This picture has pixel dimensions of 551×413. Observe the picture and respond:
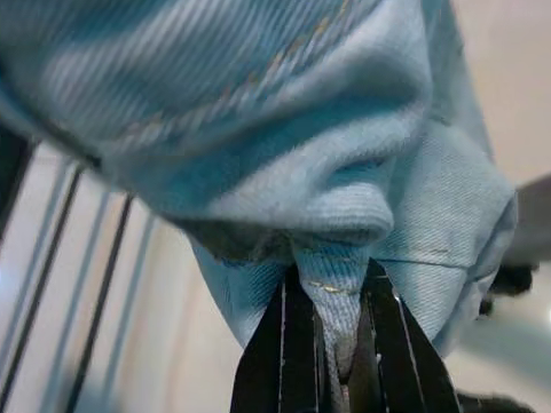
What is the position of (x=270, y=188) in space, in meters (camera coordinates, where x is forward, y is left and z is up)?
(0.069, 0.001, 0.003)

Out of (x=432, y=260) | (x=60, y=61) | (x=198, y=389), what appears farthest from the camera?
(x=198, y=389)

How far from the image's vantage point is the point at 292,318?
7.9cm

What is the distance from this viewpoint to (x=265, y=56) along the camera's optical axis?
6.2cm

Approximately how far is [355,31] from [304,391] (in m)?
0.052

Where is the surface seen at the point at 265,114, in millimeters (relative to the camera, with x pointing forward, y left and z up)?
(63, 1, 12)

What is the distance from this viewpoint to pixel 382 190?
7.3 centimetres

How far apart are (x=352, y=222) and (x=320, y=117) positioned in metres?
0.017

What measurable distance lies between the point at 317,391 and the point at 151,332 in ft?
2.702

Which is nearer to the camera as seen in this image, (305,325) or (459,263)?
(305,325)

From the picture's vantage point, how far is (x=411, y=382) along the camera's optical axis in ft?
0.229

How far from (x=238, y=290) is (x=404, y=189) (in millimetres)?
52

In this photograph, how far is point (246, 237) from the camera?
84 millimetres

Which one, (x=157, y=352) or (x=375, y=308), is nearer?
(x=375, y=308)

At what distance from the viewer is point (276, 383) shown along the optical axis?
0.230 ft

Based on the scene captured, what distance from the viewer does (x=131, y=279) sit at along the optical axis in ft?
2.836

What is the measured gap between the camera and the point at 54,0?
6.2 centimetres

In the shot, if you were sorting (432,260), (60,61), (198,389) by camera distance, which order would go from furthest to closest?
1. (198,389)
2. (432,260)
3. (60,61)

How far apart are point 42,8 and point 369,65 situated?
4.4 cm

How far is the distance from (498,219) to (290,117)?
9.6cm

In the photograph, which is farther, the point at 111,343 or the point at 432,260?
the point at 111,343

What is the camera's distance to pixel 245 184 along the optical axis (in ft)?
0.228

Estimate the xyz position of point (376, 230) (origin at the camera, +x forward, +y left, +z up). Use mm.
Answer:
(74, -16, -4)
